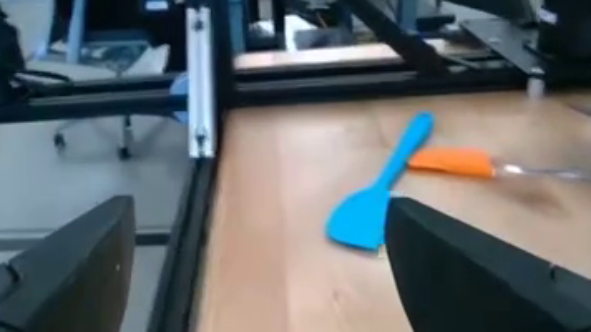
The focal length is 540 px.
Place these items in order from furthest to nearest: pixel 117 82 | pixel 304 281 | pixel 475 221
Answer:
pixel 117 82 → pixel 475 221 → pixel 304 281

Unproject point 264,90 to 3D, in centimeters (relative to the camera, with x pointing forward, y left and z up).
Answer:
(56.3, 3.3, 7.9)

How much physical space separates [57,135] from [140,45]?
0.783 metres

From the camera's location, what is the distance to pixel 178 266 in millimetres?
338

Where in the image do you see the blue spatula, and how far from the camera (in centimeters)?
(371,201), 39.3 centimeters

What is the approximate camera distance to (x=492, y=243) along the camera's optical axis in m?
0.089

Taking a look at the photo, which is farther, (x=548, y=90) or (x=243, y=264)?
(x=548, y=90)

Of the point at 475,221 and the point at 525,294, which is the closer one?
the point at 525,294

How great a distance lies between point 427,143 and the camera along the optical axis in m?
0.476

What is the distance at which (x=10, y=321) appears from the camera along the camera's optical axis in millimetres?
56

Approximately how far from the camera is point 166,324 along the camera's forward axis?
0.296 m

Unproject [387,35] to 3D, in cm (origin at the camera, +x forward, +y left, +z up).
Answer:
(54.3, -8.9, 12.9)

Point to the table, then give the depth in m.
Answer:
(276, 281), 0.327 m

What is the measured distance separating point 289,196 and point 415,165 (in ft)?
0.339

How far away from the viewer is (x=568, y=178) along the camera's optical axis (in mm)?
421

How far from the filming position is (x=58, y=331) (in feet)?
0.216

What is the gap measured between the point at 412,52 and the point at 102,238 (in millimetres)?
508

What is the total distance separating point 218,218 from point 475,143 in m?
0.227

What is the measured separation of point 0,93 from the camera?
1.777 ft
